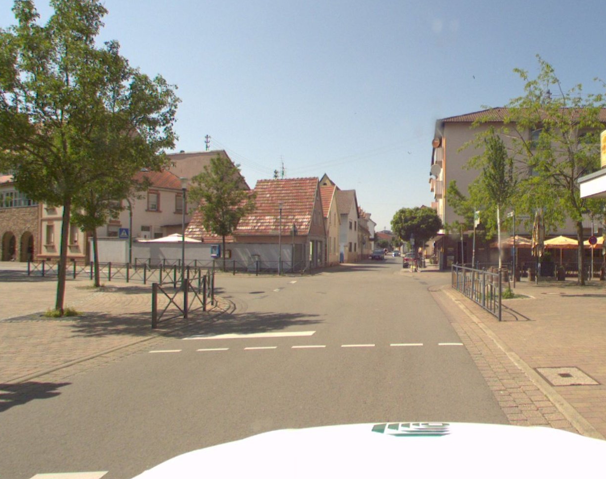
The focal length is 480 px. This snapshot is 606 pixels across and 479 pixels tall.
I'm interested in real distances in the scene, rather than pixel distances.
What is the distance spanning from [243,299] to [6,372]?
10668 mm

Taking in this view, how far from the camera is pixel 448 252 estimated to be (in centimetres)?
3771

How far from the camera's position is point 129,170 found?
13775 millimetres

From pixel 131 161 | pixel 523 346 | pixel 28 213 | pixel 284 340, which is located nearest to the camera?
pixel 523 346

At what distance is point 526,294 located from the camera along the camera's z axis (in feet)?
44.1

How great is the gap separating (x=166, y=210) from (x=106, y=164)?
37309 mm

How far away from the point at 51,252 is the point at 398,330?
147 feet

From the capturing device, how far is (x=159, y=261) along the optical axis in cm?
3879

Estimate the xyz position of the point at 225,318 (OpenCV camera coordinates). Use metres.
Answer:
(-1.75, 1.92, 12.39)

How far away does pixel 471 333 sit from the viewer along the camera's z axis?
7869mm

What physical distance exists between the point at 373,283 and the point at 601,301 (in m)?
11.8

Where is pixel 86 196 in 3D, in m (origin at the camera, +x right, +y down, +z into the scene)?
(-5.08, -1.03, 13.16)

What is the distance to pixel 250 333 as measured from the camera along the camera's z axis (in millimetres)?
9360

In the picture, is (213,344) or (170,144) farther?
(170,144)

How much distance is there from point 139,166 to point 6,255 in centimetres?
4772

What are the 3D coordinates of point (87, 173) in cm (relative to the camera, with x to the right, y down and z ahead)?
(-467, -146, 1212)

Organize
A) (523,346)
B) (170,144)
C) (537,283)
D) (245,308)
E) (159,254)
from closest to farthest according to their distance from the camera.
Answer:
(523,346) → (170,144) → (245,308) → (537,283) → (159,254)

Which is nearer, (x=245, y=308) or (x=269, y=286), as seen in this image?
(x=245, y=308)

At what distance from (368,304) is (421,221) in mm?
23186

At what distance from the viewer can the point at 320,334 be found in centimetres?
867

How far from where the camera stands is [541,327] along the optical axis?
7776 mm

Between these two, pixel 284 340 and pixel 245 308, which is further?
pixel 245 308

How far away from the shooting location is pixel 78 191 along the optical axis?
12178mm
